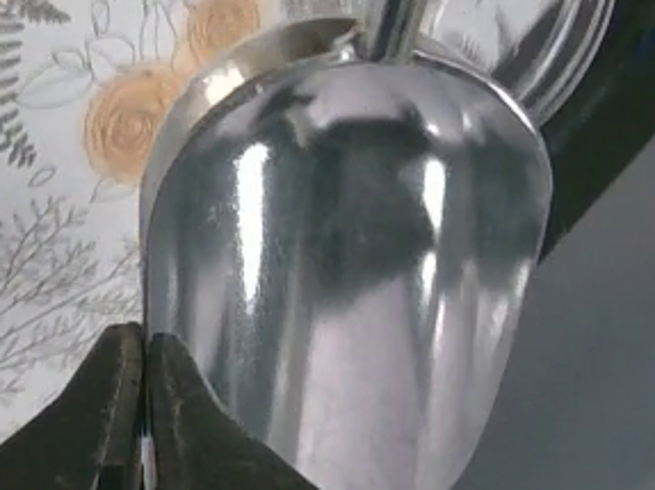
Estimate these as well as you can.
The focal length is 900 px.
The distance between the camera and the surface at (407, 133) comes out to 12.6 centimeters.
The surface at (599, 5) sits 40.4 centimeters from the camera.
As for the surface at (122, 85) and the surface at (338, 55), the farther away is the surface at (122, 85).
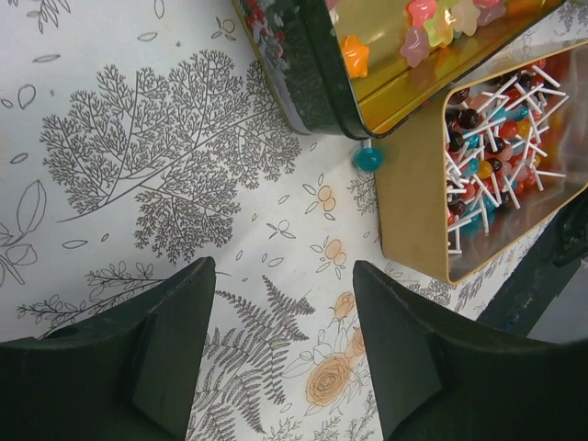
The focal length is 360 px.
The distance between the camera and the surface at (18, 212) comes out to 13.2 centimeters.
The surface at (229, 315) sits 19.4 centimeters from the camera.
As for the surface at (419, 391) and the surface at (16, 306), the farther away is the surface at (16, 306).
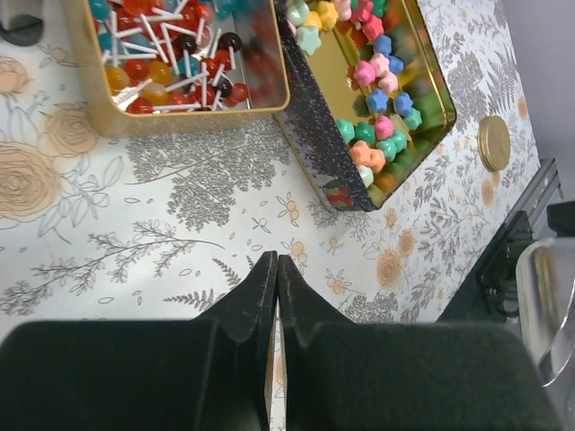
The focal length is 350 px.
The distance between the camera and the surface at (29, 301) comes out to 18.8 centimeters.
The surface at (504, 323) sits 54.4 centimeters from the camera.
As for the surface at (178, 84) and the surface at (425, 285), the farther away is the surface at (425, 285).
